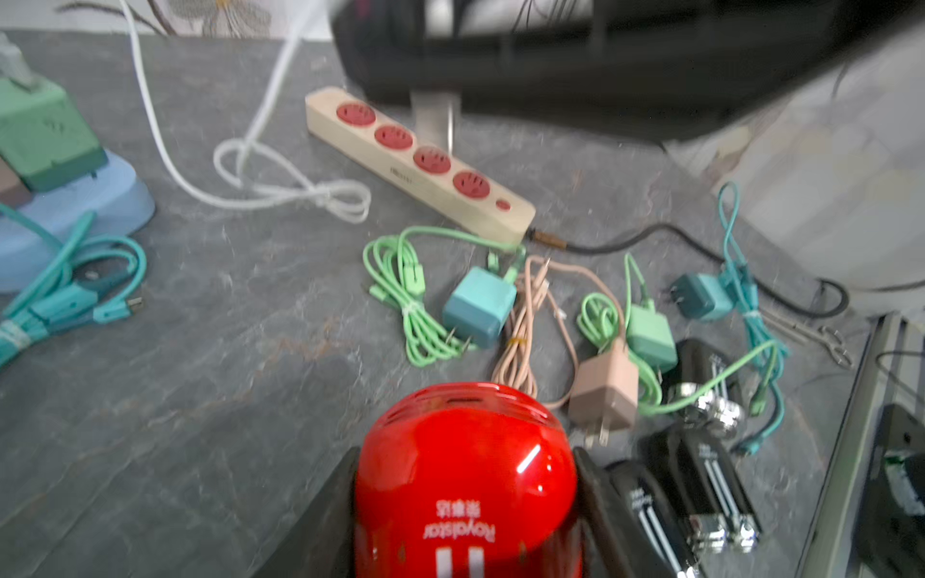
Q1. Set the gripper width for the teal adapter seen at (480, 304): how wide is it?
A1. About 4.0 cm

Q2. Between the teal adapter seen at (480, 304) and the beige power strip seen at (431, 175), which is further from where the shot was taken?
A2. The beige power strip

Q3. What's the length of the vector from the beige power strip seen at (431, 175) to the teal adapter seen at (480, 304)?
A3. About 14.1 cm

